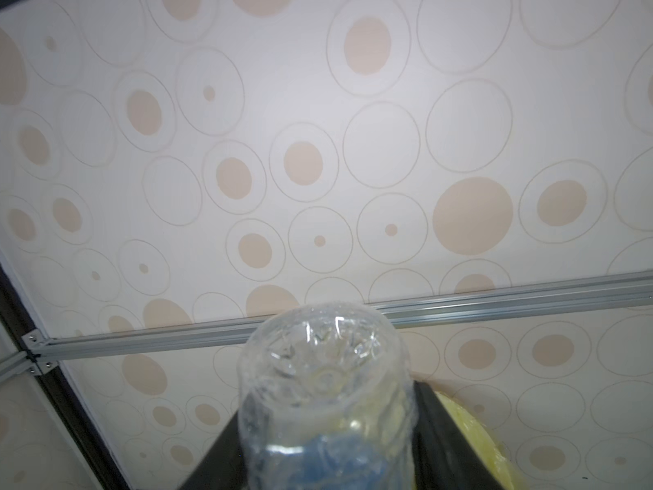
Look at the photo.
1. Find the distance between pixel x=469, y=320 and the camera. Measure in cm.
39 cm.
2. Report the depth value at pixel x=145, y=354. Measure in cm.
59 cm.
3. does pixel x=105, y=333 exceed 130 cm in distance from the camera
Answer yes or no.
No.
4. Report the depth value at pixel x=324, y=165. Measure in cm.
39 cm.
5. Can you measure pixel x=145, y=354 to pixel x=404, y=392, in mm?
677 mm.
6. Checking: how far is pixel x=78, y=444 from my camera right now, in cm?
68 cm.
